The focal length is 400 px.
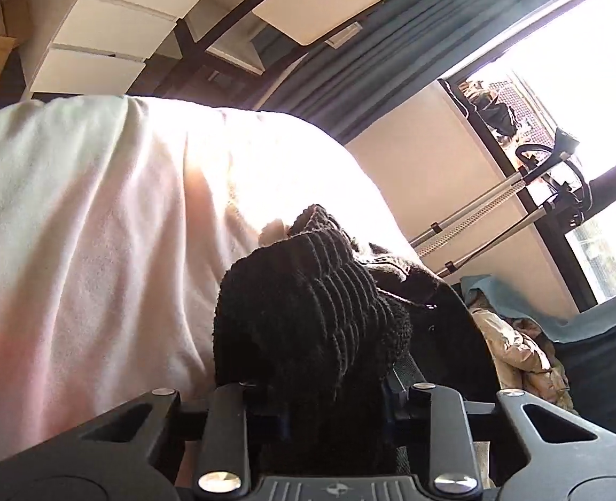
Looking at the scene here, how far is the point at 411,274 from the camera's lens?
0.40 m

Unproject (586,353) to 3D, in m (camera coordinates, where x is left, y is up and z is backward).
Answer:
(-1.206, -0.439, -1.397)

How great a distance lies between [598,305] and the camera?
54.02 inches

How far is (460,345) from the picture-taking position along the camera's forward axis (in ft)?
1.39

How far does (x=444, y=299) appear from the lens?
0.42 meters

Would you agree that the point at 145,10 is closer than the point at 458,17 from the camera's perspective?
Yes

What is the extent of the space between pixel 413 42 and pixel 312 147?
4.248ft

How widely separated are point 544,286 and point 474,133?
0.73m

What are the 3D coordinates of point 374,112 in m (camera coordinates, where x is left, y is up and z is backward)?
(-0.278, 0.598, -1.648)

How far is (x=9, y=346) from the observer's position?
14.6 cm

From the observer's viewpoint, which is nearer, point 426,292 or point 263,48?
point 426,292

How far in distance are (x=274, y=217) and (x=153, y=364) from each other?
0.19 metres

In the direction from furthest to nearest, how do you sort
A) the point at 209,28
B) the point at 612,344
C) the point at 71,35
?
the point at 612,344
the point at 209,28
the point at 71,35

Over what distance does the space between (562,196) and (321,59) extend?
1193 millimetres

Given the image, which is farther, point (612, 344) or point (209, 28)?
point (612, 344)

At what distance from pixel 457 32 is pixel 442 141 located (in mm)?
493

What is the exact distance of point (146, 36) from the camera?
3.104 feet

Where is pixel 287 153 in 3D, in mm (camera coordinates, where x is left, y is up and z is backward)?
(26, 115, -470)

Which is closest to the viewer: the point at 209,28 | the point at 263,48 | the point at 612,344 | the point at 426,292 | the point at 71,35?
the point at 426,292

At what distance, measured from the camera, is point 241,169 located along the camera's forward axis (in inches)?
14.78

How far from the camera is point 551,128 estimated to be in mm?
1553

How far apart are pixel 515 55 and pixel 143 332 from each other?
6.495 ft

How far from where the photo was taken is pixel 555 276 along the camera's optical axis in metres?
1.51
